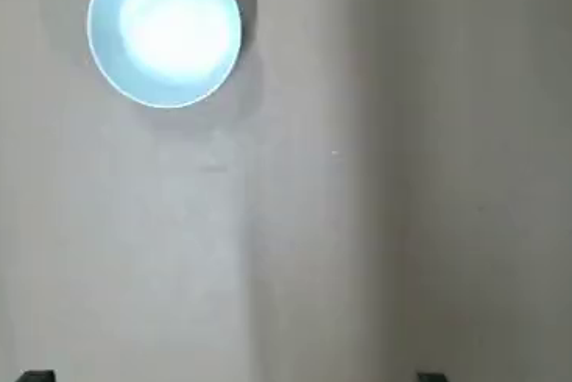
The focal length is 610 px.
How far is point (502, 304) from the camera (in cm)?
55.8
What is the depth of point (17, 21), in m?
0.517
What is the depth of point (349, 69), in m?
0.510
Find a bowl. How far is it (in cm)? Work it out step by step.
Location: (164, 19)
Edge pixels: (88, 28), (240, 28)
Size in pixels = 240 − 88 = 152 px
Actual size ≈ 12.2 cm
Depth = focal length × actual size ÷ size in pixels = 610 × 12.2 ÷ 152 = 49.0 cm
